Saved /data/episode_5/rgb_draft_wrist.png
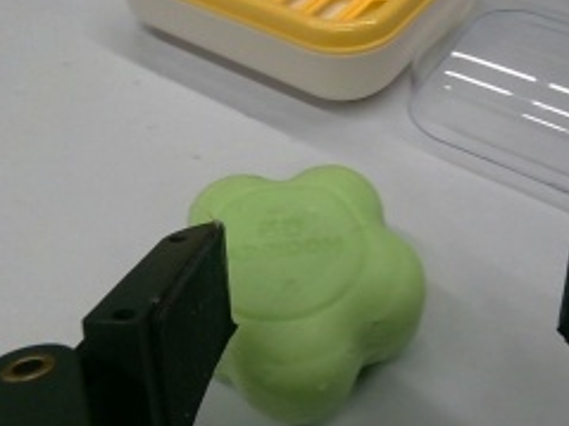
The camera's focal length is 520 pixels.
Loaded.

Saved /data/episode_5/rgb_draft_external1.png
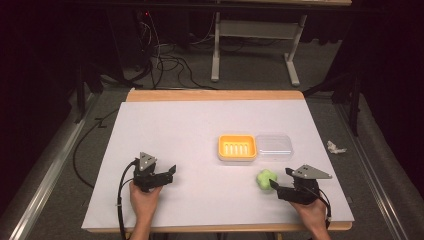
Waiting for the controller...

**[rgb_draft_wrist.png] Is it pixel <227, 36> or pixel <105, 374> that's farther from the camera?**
pixel <227, 36>

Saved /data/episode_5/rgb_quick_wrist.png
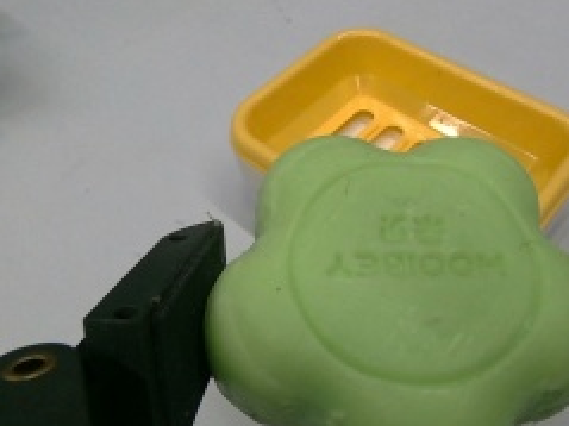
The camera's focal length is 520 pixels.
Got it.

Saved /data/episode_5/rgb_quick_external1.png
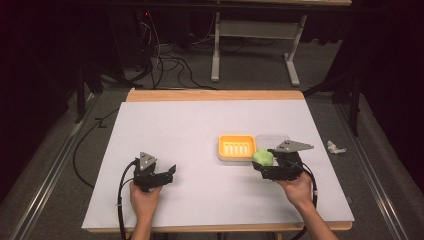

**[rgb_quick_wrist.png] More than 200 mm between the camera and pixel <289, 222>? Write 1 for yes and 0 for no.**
0

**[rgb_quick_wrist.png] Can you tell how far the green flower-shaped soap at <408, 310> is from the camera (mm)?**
67

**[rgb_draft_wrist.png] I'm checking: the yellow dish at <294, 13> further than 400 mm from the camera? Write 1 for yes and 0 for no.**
0

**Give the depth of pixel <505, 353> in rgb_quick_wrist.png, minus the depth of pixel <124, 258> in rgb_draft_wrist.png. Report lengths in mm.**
-104

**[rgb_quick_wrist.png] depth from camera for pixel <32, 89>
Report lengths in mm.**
317

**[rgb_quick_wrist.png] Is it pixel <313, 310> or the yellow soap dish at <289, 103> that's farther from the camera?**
yellow soap dish at <289, 103>

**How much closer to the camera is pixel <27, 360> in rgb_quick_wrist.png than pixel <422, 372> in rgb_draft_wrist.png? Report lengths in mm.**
63

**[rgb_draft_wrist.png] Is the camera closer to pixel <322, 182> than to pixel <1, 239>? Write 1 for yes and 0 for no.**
1

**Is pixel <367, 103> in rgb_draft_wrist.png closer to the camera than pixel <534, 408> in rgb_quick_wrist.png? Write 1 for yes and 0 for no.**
0

